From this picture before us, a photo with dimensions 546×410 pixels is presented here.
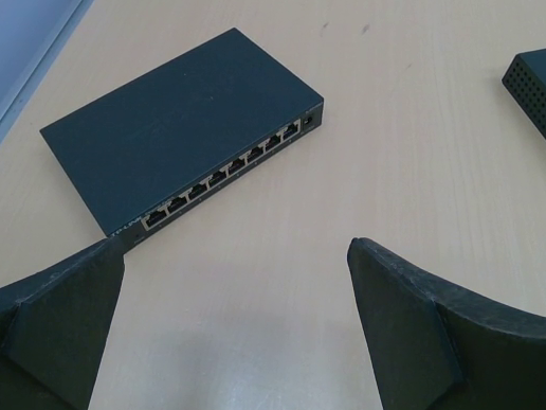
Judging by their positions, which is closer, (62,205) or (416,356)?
(416,356)

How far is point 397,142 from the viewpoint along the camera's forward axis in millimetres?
276

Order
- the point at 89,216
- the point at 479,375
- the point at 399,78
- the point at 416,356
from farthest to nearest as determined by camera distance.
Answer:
1. the point at 399,78
2. the point at 89,216
3. the point at 416,356
4. the point at 479,375

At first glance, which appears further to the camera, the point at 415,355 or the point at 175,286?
the point at 175,286

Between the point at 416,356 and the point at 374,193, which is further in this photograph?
the point at 374,193

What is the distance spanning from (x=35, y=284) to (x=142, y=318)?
128 millimetres

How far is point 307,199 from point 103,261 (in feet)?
0.481

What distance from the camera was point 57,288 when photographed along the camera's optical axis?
9.9 centimetres

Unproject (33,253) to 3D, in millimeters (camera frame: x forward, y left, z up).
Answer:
(238, 142, -29)

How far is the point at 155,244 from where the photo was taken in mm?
240

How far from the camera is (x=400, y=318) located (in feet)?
0.341

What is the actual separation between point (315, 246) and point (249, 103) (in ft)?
0.329

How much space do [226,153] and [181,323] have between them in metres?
0.099

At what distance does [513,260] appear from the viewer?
231 millimetres

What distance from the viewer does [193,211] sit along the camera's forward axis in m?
0.251

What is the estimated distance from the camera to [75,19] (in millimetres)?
400

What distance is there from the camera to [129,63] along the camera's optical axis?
0.327 metres

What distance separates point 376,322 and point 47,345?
88 mm

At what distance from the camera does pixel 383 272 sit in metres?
0.116

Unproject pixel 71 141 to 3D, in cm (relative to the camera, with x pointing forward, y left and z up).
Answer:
(25.2, 12.6, 4.0)

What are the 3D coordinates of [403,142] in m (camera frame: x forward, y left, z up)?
(0.276, -0.086, 0.041)

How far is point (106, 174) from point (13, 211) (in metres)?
0.073

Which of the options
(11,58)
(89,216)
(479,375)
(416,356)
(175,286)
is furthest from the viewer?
(11,58)
